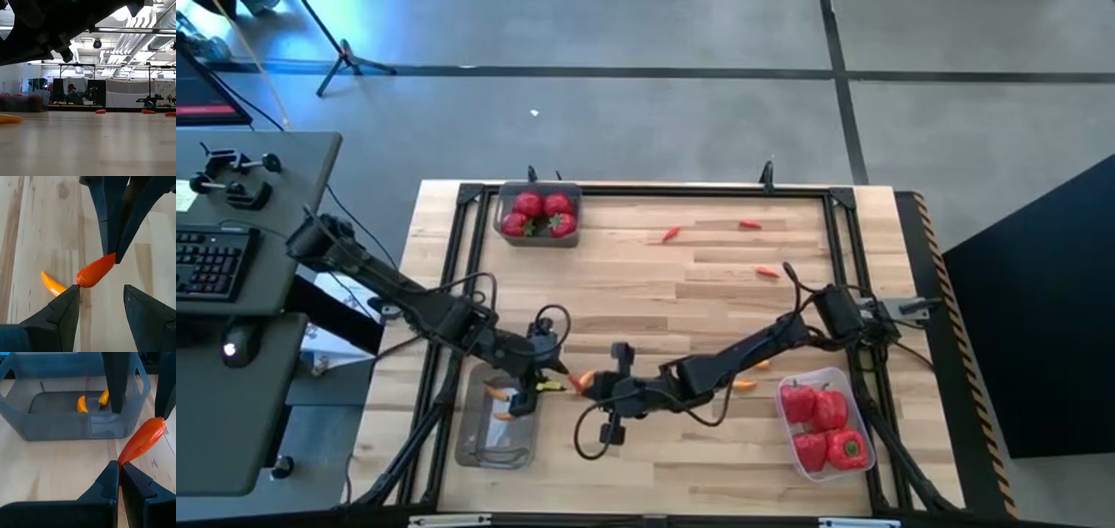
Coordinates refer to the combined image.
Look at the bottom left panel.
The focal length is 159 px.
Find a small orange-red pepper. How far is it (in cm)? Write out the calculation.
Pixel: (143, 441)
Endpoints: (134, 434), (149, 449)
Size in pixels = √((149 - 134)² + (449 - 434)²) = 21 px
Physical size ≈ 1.4 cm
Depth = focal length · physical size / size in pixels = 159 · 1.4 / 21 = 10.6 cm
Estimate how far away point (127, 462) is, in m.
0.10
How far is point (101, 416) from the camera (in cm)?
20.0
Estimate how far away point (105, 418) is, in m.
0.20
